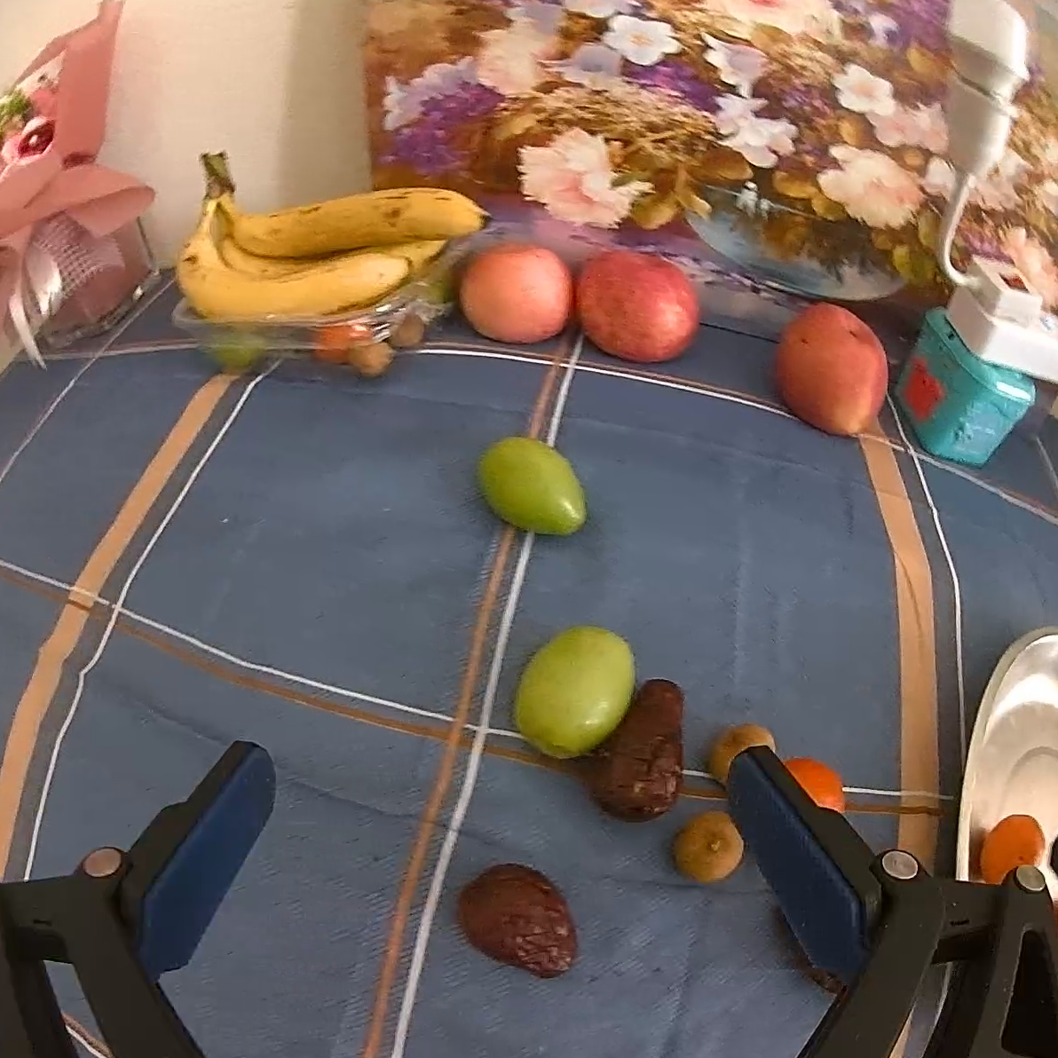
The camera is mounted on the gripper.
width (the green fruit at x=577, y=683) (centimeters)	3.9
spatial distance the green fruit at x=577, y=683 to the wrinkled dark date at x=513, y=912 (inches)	3.2
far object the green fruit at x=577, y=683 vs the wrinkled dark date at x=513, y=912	green fruit
